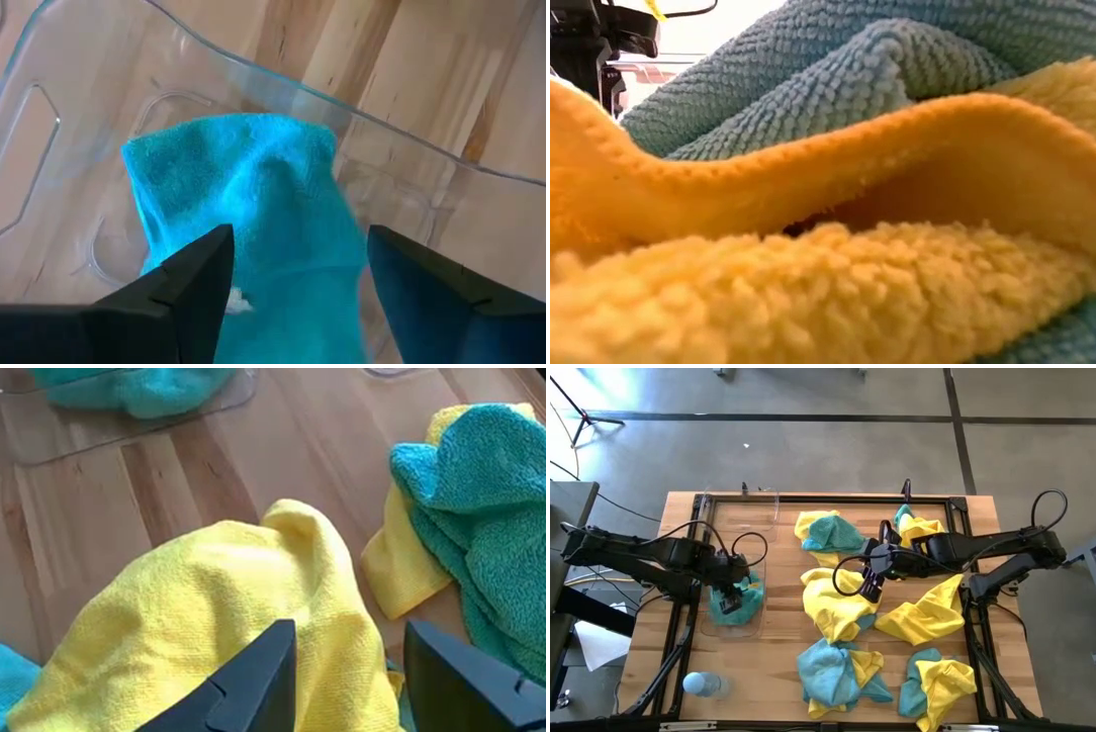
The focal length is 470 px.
**Question:** In the direction the fingers point, how far is the yellow towel near 215,616 ahead of the jaws?
**Answer:** Estimated 0.160 meters.

**Question:** How far should the hand move laterally to line up with the yellow towel near 215,616?
**Answer:** Roughly 0.071 meters to the left for the yellow towel near 215,616.

